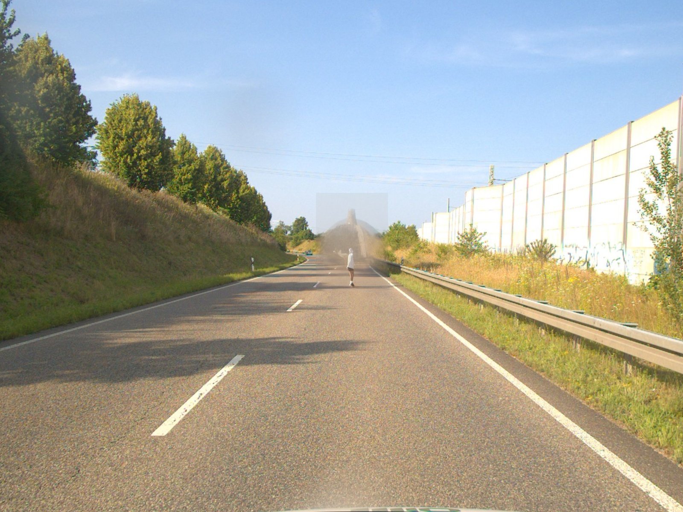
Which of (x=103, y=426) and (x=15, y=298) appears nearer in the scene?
(x=103, y=426)

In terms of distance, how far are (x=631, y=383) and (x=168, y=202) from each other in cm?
5387

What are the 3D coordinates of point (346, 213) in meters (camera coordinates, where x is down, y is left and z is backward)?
(-2.41, -0.31, -40.89)

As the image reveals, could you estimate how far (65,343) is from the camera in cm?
1121

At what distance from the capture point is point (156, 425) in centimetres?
603

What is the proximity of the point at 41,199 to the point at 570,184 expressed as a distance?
1049 inches

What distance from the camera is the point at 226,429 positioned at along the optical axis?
598 cm

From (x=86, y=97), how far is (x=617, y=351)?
33.2 metres

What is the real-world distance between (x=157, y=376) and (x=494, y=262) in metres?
24.5

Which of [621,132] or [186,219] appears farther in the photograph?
[186,219]

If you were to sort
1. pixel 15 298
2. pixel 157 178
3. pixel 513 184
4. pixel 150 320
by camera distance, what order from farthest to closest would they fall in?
pixel 513 184
pixel 157 178
pixel 15 298
pixel 150 320

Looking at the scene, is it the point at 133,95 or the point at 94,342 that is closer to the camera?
the point at 94,342

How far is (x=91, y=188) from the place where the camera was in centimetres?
3649

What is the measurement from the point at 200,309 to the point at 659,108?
18.7m

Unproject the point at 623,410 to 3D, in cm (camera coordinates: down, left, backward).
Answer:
(144, -275, -664)

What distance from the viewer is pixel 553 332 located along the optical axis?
12.6m

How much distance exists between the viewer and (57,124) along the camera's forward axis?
34.9m

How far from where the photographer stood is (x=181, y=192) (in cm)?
6563

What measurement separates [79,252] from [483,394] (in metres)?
21.7

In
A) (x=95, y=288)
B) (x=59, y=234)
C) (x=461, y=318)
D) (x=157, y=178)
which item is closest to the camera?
(x=461, y=318)

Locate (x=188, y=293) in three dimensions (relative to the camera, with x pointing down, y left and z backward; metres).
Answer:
(1.23, 5.24, -23.89)

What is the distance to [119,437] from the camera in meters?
5.72

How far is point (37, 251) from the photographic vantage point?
22939 mm
